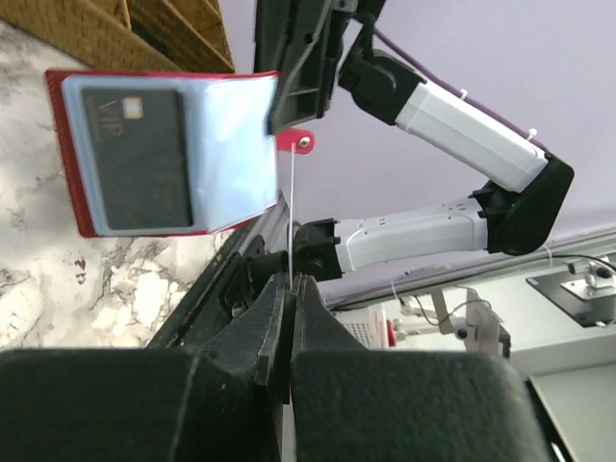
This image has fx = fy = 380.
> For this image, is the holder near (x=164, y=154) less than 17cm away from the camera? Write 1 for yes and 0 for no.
0
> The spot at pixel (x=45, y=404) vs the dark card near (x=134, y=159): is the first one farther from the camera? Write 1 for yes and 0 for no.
0
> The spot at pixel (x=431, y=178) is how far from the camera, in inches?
30.8in
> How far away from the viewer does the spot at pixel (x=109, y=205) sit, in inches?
9.0in
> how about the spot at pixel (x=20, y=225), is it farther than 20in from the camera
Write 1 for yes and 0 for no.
0
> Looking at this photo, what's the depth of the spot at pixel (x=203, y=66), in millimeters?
537mm
